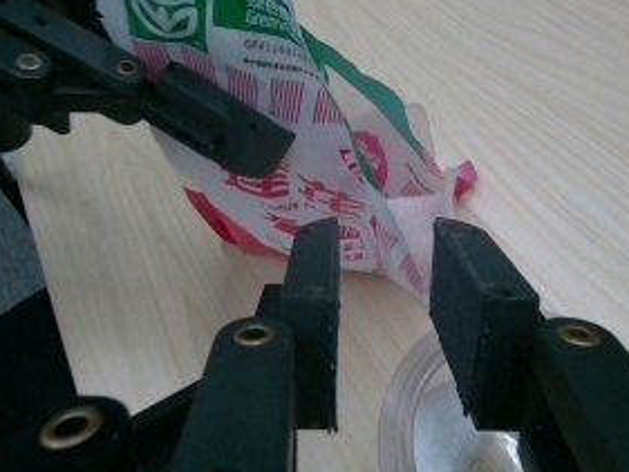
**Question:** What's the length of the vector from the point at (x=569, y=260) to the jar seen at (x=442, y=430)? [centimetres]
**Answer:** ~11.1 centimetres.

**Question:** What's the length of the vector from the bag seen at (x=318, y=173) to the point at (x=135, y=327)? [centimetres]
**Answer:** ~15.5 centimetres.

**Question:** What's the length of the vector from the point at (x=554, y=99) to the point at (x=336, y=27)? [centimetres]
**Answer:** ~17.1 centimetres.

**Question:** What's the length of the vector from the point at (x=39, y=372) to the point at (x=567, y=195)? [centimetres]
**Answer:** ~34.8 centimetres.

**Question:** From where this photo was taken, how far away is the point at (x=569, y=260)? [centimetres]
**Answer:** ~24.6 centimetres.

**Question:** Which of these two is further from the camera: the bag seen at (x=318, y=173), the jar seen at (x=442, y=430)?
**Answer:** The jar.

